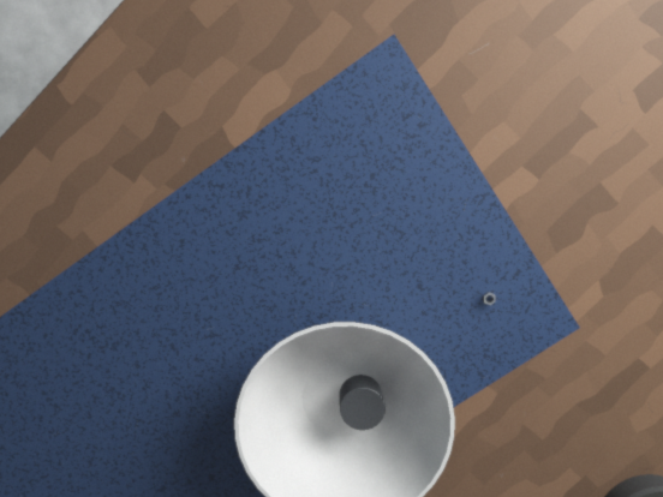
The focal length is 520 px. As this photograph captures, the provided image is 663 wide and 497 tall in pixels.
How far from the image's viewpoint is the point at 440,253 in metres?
0.44

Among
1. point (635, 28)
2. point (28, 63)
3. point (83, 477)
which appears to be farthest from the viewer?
point (28, 63)

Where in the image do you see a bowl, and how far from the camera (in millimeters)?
(321,447), 455 millimeters

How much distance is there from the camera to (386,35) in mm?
413

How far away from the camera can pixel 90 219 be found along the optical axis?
432mm

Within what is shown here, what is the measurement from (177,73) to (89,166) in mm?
104

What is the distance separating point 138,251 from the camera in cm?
43.5

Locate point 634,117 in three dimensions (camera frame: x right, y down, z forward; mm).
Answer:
(245, -106, 424)

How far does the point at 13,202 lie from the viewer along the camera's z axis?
429 mm

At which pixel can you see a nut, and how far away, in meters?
(493, 298), 0.440 meters

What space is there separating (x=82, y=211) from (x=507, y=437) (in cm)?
41.6

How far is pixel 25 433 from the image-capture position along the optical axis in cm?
45.8

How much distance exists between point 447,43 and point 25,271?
1.295 feet

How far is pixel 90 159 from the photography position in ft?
1.39

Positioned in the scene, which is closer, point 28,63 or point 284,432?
point 284,432

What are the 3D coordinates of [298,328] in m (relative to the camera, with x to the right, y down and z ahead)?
(-0.028, 0.069, 0.446)

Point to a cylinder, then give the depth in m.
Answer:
(362, 402), 0.422 m

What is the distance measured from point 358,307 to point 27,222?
28.6 centimetres

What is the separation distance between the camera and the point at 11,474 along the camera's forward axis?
46.3 centimetres

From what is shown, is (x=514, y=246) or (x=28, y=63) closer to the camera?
(x=514, y=246)
